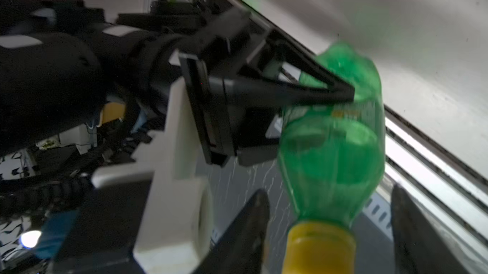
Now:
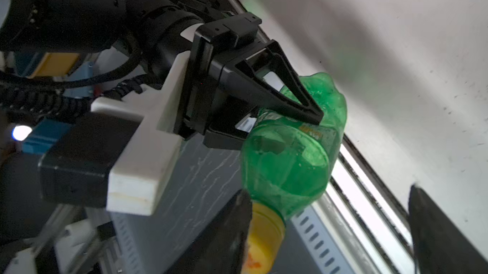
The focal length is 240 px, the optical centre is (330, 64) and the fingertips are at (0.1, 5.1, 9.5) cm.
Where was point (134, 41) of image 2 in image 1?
[123, 91]
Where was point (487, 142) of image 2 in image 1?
out of view
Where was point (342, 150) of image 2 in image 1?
[388, 124]
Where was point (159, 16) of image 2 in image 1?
[141, 52]
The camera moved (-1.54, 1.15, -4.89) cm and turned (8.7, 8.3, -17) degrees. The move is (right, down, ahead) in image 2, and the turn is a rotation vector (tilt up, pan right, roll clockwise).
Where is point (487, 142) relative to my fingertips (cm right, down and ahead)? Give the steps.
Same point in image 1: out of view, so can't triangulate
Depth ≈ 25.8 cm
Right of the camera ≈ 16.9 cm
Down from the camera ≈ 7.8 cm
Offset = (right, down, depth) - fingertips = (16.9, 7.8, 25.8) - (0.1, 5.1, 9.5) = (16.8, 2.7, 16.3) cm
Between the fingers? no
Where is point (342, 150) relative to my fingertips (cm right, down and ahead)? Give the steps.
Same point in image 1: (388, 124)
Lens distortion: small, but non-square pixels can throw off triangulation
Depth ≈ 32.3 cm
Right of the camera ≈ 1.6 cm
Down from the camera ≈ 10.8 cm
Offset = (right, down, depth) - fingertips = (1.6, 10.8, 32.3) - (0.1, 5.1, 9.5) = (1.5, 5.7, 22.8) cm
Between the fingers? no
